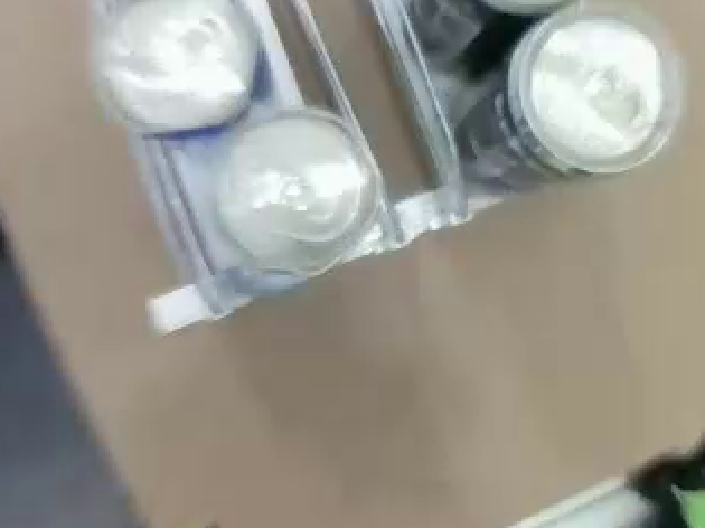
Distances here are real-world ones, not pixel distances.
As the crow flies, the spot at pixel (137, 222) to the spot at pixel (209, 441) is 112 millimetres.
In the real scene, the spot at pixel (464, 168) and the spot at pixel (274, 267) are separated by 156 millimetres, point to point.
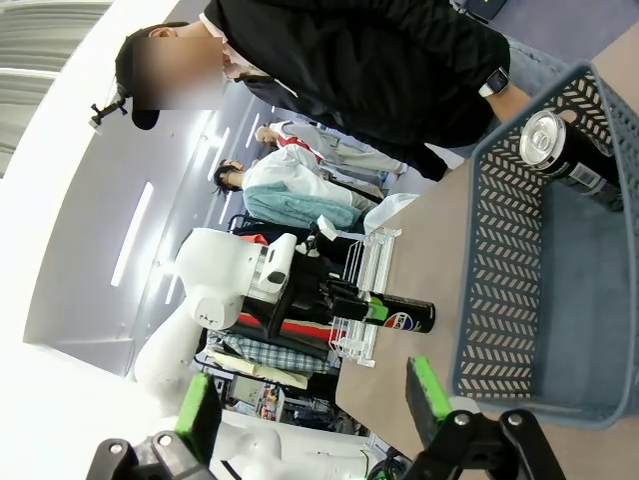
As the crow flies, the spot at pixel (410, 13) to the spot at pixel (329, 59) is 183 millimetres.
In the real scene, the spot at pixel (424, 37) and the spot at pixel (397, 93) are separated by 129 millimetres, point to point.
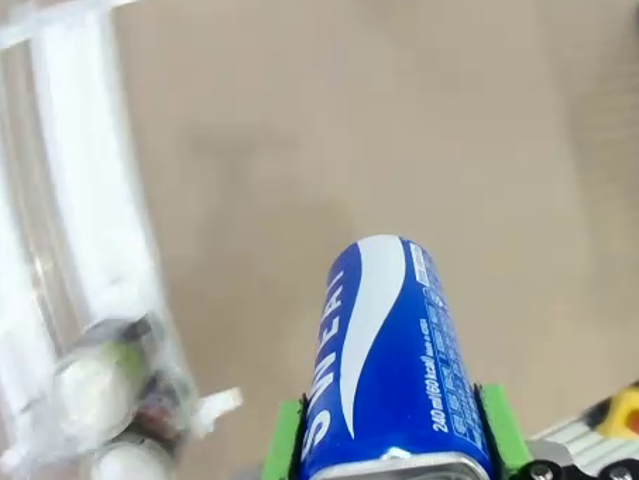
As the crow flies, the dispenser at pixel (55, 225) to the spot at pixel (147, 432) is 204 millimetres.
In the real scene, the spot at pixel (302, 84) and the blue can at pixel (390, 364) are separated by 337 millimetres, point to point.
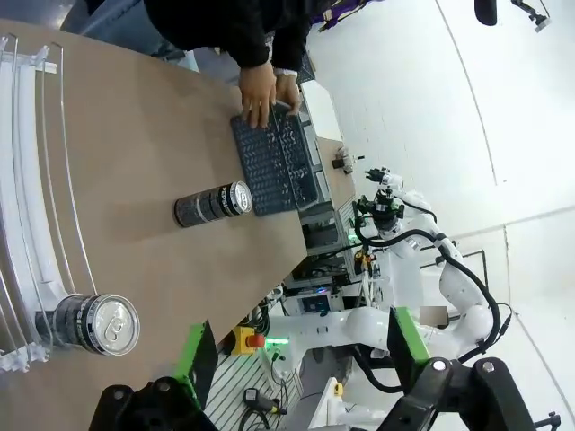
As the crow flies, the dispenser can at pixel (90, 323) to the standing can at pixel (210, 204) is 335 millimetres.
In the real scene, the spot at pixel (555, 365) and the spot at pixel (488, 110) are separated by 3237 millimetres, point to point.
